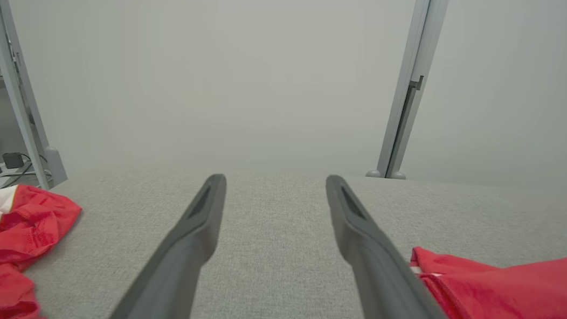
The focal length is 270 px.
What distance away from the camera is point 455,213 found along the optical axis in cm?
35.0

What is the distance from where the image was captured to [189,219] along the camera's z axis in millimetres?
81

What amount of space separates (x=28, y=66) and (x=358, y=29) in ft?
2.820

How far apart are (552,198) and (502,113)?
0.322m

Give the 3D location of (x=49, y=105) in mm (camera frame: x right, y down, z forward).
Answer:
(-661, -152, 727)

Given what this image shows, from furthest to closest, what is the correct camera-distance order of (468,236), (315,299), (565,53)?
(565,53)
(468,236)
(315,299)

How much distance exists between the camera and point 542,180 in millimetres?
722

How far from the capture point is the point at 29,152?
35.12 inches

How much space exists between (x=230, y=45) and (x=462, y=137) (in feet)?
2.097

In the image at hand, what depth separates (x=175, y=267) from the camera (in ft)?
0.213

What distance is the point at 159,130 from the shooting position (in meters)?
0.738

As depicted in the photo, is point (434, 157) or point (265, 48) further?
point (434, 157)

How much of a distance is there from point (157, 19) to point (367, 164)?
64.7 cm

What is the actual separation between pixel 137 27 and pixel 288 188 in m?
0.560

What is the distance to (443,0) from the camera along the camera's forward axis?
57.0cm

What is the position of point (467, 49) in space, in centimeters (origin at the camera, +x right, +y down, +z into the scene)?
(42.7, -25.7, 60.4)

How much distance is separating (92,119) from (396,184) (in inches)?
31.56

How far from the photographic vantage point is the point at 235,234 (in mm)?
289

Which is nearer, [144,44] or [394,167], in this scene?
[144,44]

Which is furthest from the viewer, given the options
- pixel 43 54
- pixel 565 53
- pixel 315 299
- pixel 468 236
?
pixel 43 54

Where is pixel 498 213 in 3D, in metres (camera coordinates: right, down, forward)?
(0.298, 0.075, 0.355)

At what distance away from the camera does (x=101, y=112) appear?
0.726 m
